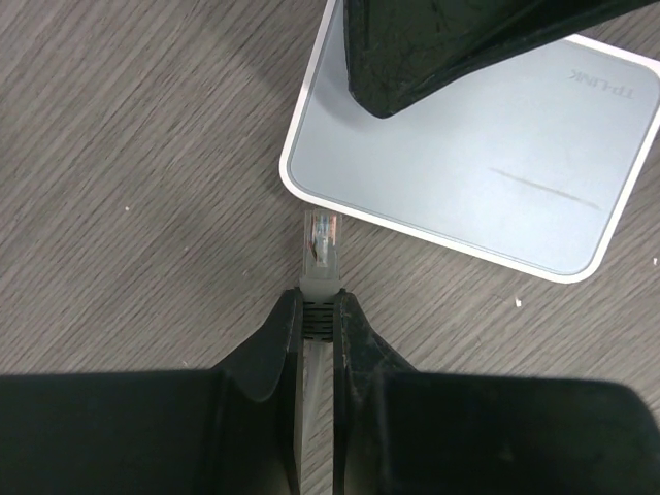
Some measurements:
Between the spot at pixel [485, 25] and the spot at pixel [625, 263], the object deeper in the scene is the spot at pixel [625, 263].
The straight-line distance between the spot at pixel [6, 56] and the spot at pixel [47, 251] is 7.0 centimeters.
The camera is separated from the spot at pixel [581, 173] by 13.2 centimeters.
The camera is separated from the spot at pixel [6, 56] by 15.4 centimeters.
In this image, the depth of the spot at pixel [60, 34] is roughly 15.2 centimeters.
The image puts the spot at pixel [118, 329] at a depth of 16.9 centimeters.
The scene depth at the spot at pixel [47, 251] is 16.5 centimeters.
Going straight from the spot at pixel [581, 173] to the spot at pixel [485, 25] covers 6.6 centimeters.
